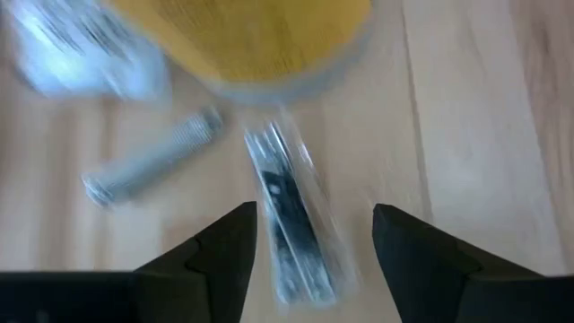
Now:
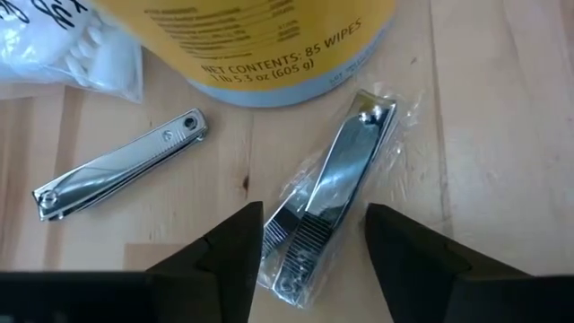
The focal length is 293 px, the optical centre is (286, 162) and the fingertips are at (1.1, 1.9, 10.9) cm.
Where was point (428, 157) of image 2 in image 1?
[406, 145]
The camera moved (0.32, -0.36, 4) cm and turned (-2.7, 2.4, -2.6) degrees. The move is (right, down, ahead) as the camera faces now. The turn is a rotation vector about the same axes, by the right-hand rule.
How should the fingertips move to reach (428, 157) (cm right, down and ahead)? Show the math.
Match in image 1: (406, 145)
Lens distortion: small
Corrected for the turn = (406, 145) rotated by (2.7, -2.4, 2.6) degrees = (393, 137)
Shift in x = 393 - 428 = -35 px
Pixels from centre = 393 - 286 = 107 px
Depth = (focal length * move right - pixels from centre * move ahead) / shift = (293 * 0.32 - 107 * 4) / (-35) = (93.76 - 428) / (-35) = -334.24 / (-35) = 9.5 cm
Right of the camera = (x - centre x) * depth / focal length = (428 - 286) * 9.5 / 293 = 4.6 cm
Down from the camera = (y - centre y) * depth / focal length = (157 - 162) * 9.5 / 293 = -0.2 cm
From the fingertips = (right, down, depth) - fingertips = (4.6, -0.2, 9.5) - (1.1, 1.9, 10.9) = (3.5, -2.1, -1.4) cm
Between the fingers? no
